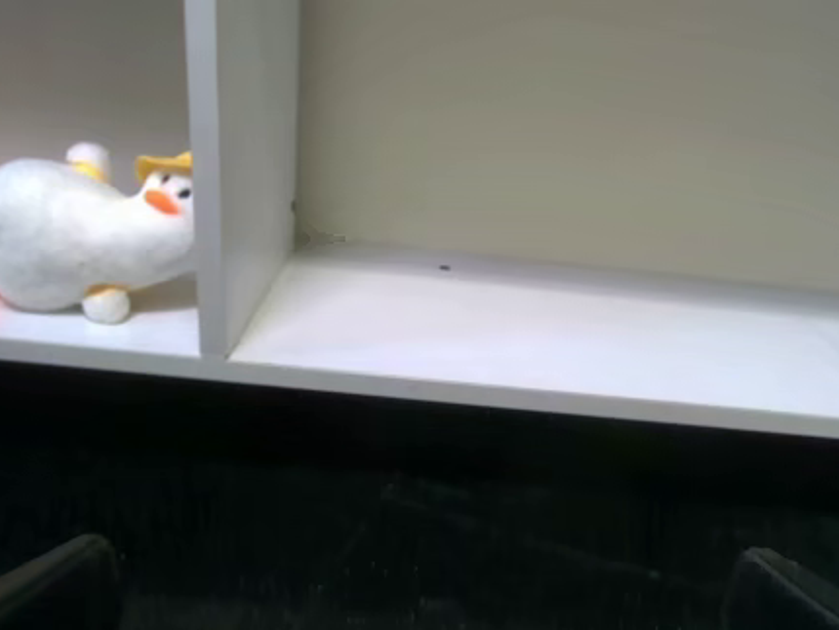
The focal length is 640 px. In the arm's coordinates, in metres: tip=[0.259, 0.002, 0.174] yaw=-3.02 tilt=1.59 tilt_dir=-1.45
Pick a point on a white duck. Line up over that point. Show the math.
White duck: pixel (79, 242)
Going straight down, the gripper lands: below the picture
Error right in the picture: about -0.164 m
Error up in the picture: about 0.215 m
Picture right, in the arm's axes = (cos(yaw), sin(yaw)) = (cos(-3.02), sin(-3.02)) = (-0.993, -0.121)
Picture up, in the arm's axes = (-sin(yaw), cos(yaw)) = (0.121, -0.993)
Move = error right * picture right + error up * picture up = -0.164 * (-0.993, -0.121) + 0.215 * (0.121, -0.993) = (0.189, -0.194) m
Goal = tip + move = (0.259, 0.002) + (0.189, -0.194) = (0.448, -0.192) m
Length of the move = sqrt(0.189^2 + (-0.194)^2) = 0.271 m
Lined up before the move (within 0.02 m)? 0.271 >= 0.02, so no
